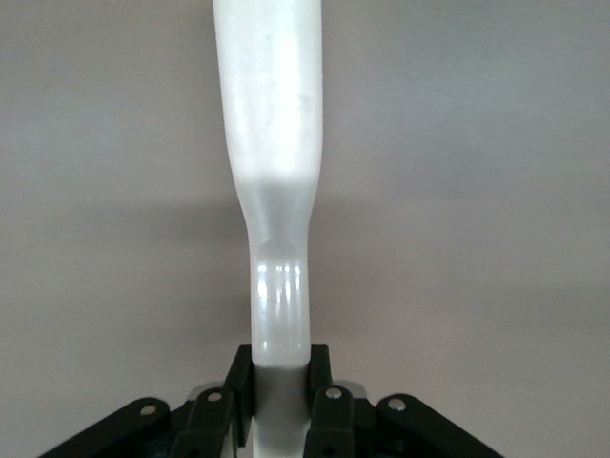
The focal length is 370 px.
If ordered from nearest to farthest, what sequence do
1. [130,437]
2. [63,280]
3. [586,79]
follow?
[130,437], [586,79], [63,280]

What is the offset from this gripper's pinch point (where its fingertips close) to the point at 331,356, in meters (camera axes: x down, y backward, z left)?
(0.041, -0.131, -0.030)

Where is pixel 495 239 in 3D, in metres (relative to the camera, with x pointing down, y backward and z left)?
(0.006, -0.259, -0.133)

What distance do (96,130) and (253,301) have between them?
8.37 inches

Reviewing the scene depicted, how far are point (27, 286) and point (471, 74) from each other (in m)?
0.390

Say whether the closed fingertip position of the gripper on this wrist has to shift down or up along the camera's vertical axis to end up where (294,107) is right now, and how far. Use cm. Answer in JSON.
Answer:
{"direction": "up", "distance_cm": 11.1}

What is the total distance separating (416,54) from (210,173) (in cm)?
16.7

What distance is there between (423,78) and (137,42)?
0.205m

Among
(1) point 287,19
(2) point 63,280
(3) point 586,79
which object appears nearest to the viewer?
(1) point 287,19

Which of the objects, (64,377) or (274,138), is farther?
(64,377)

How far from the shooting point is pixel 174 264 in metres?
0.296

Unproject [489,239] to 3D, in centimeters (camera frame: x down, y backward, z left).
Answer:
(0.7, -26.0, -12.9)

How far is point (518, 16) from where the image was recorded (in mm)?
233

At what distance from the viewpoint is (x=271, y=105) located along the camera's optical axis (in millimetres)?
151

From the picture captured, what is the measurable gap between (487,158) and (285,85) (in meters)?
0.165

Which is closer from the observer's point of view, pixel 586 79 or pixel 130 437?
pixel 130 437

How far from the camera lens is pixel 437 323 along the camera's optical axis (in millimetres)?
277

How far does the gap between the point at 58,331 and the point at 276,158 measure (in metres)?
0.292

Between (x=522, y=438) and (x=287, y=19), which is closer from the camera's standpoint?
(x=287, y=19)

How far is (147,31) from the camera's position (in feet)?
0.861

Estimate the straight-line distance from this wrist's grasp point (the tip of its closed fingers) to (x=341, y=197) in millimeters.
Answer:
139

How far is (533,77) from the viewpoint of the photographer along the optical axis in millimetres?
239

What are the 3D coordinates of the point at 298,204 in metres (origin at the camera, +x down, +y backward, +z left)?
(-0.011, -0.158, 0.004)

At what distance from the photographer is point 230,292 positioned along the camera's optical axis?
29.5 centimetres

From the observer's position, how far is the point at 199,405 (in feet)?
0.370

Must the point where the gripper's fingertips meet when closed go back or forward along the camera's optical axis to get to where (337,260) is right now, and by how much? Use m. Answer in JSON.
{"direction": "forward", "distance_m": 0.114}

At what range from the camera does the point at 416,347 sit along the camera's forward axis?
28.3 cm
